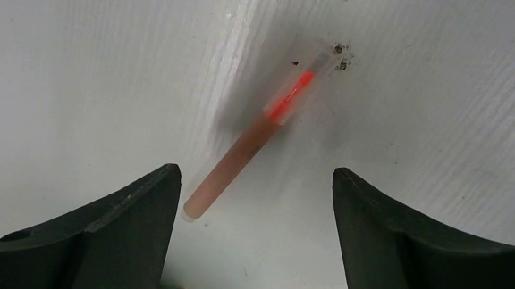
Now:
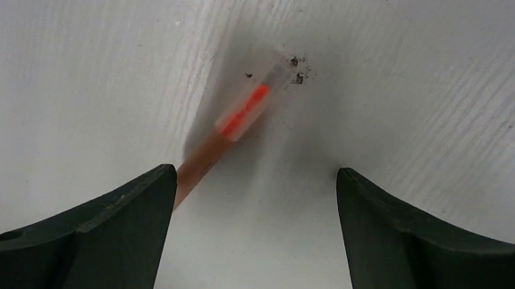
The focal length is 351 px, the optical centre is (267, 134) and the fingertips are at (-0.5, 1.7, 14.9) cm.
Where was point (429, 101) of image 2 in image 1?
[470, 84]
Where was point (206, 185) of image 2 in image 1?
[253, 167]
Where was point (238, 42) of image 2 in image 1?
[285, 31]
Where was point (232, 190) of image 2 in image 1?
[277, 172]
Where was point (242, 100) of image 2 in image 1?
[289, 86]
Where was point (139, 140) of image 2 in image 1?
[192, 125]
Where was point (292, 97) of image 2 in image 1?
[336, 83]
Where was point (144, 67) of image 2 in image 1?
[197, 57]
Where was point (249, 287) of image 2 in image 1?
[290, 266]
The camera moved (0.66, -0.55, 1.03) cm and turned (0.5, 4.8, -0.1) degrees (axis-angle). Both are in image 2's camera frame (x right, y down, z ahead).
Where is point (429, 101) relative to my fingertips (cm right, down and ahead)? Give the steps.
Match in image 1: (470, 84)
Lens distortion: small
Without the rotation = (470, 84) rotated by (-0.5, -4.8, 0.1) degrees = (432, 90)
Parallax in y = 90 - 101 = -11 px
Pixels from centre = 90 - 134 = -44 px
Depth = (focal length * move down - pixels from centre * move ahead) / parallax = (351 * (-0.55) - (-44) * 1.03) / (-11) = (-193.05 - (-45.32)) / (-11) = -147.73 / (-11) = 13.4 cm
Right of the camera = (x - centre x) * depth / focal length = (429 - 267) * 13.4 / 351 = 6.2 cm
Down from the camera = (y - centre y) * depth / focal length = (101 - 134) * 13.4 / 351 = -1.3 cm
Offset = (right, down, depth) - fingertips = (6.2, -1.3, 13.4) - (-0.5, 1.7, 14.9) = (6.7, -3.0, -1.5) cm
Would the fingertips close on that exact spot? no
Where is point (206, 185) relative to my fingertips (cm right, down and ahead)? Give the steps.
Match in image 1: (253, 167)
Lens distortion: small
Without the rotation = (253, 167) rotated by (-0.5, -4.8, 0.1) degrees = (223, 170)
Parallax in x = 223 - 206 = 17 px
Pixels from centre = 223 - 267 = -44 px
Depth = (focal length * move right - pixels from centre * move ahead) / parallax = (351 * 0.66 - (-44) * 1.03) / 17 = (231.66 - (-45.32)) / 17 = 276.98 / 17 = 16.3 cm
Right of the camera = (x - centre x) * depth / focal length = (206 - 267) * 16.3 / 351 = -2.8 cm
Down from the camera = (y - centre y) * depth / focal length = (185 - 134) * 16.3 / 351 = 2.4 cm
Offset = (right, down, depth) - fingertips = (-2.8, 2.4, 16.3) - (-0.5, 1.7, 14.9) = (-2.3, 0.7, 1.4) cm
Would the fingertips close on that exact spot? maybe
